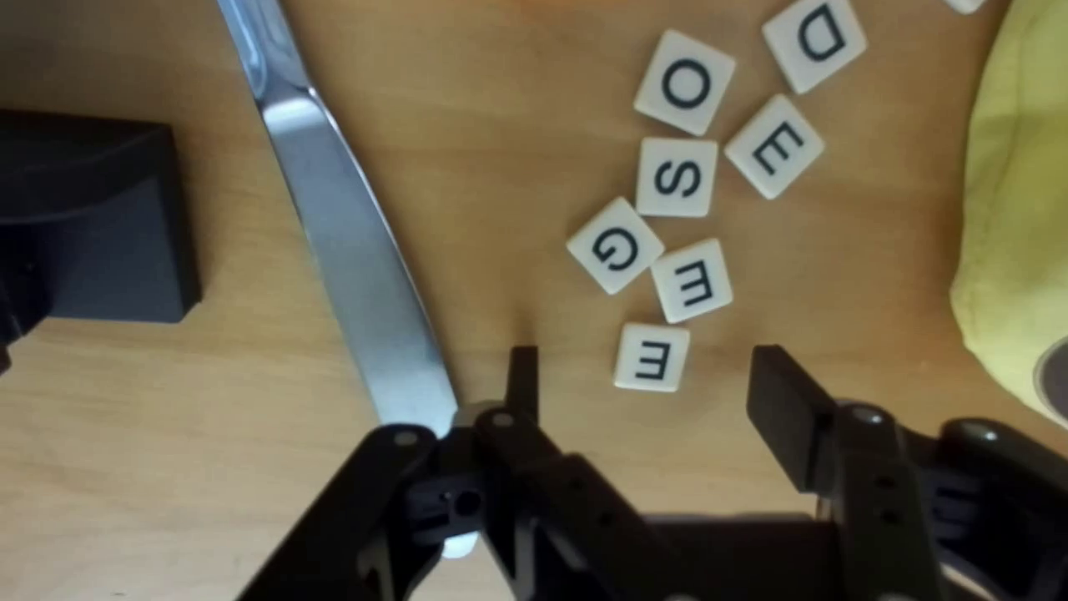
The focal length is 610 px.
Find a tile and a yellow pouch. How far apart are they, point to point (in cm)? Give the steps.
Tile: pixel (691, 69), depth ≈ 14.2 cm
Yellow pouch: pixel (1010, 286), depth ≈ 14.7 cm
Difference across the image ≈ 9.3 cm
Depth difference = 14.7 - 14.2 = 0.5 cm
Distance = √(difference across the image² + depth difference²) = √(9.3² + 0.5²) = 9.3 cm
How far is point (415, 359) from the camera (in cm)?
16.0
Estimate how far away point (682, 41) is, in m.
0.140
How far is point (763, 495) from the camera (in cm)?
19.0
